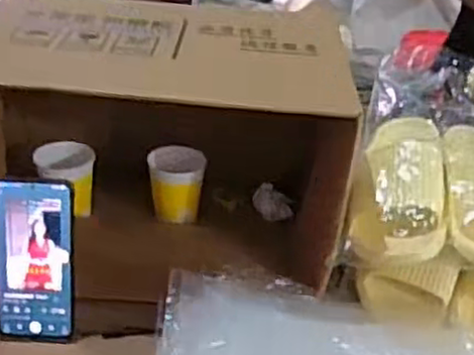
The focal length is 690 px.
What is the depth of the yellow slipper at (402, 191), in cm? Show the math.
Edge pixels: (395, 118), (398, 264)
Actual span parallel to the image plane ≈ 15.9 cm
Span in the image = √((398 - 395)² + (264 - 118)²) = 146 px
Depth = focal length · actual span / span in the image = 690 · 15.9 / 146 = 75.1 cm
